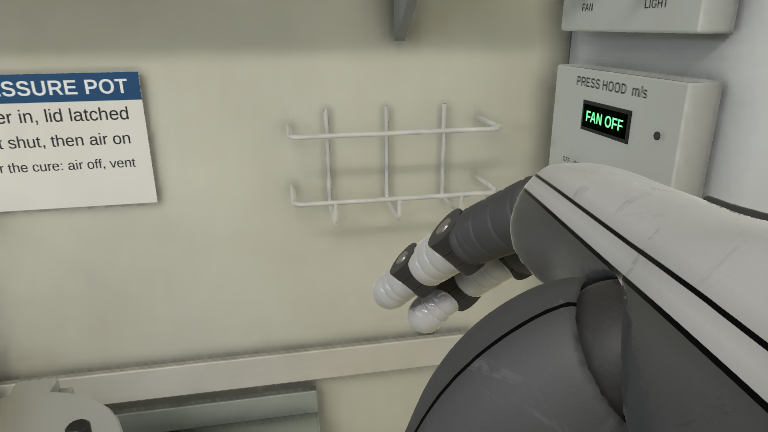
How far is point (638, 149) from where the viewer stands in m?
0.549

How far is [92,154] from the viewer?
0.662 metres

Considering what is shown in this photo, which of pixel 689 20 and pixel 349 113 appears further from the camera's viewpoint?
pixel 349 113

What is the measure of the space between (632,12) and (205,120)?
49.2cm

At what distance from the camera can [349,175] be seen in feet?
2.414

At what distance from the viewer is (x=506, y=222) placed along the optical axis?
144 mm

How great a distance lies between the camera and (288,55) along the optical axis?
2.207 ft

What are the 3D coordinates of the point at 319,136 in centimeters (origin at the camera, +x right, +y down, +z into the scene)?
(-7.3, -9.0, 62.2)

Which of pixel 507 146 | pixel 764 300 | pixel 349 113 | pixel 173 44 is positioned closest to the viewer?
pixel 764 300

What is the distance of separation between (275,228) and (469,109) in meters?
0.305

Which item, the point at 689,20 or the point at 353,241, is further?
the point at 353,241

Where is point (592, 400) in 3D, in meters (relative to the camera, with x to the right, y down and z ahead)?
(0.029, 0.026, 0.077)

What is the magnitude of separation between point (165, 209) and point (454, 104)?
0.400 meters

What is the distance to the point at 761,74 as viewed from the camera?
44.5 centimetres

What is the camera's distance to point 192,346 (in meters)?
0.774

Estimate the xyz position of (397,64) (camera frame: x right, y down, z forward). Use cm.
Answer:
(1.7, -19.3, 70.0)

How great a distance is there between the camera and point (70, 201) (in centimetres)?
67.4

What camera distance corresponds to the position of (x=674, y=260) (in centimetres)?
7.4

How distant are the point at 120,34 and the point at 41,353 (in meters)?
0.435

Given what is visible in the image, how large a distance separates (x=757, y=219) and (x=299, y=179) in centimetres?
66.8

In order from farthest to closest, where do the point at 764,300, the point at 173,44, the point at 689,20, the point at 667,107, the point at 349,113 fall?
the point at 349,113 → the point at 173,44 → the point at 667,107 → the point at 689,20 → the point at 764,300

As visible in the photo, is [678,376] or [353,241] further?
[353,241]

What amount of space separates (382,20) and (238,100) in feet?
0.667
